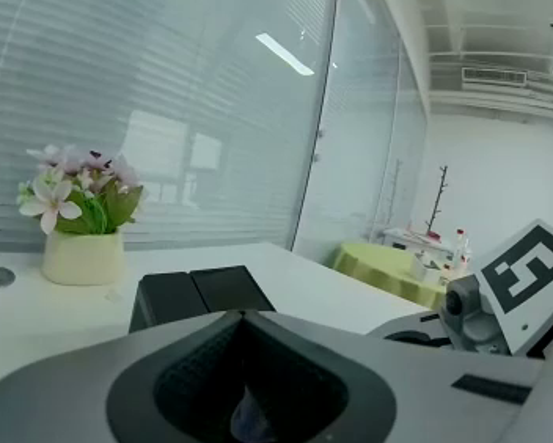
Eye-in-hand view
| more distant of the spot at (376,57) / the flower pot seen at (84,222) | the spot at (376,57) |
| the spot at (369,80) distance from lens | 1142 mm |
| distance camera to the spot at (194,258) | 494 mm |
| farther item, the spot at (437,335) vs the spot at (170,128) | the spot at (170,128) |
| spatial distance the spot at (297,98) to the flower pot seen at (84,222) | 709 mm |
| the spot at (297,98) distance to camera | 726 mm |
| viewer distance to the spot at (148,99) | 385 mm |
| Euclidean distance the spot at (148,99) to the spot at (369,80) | 1200 mm |
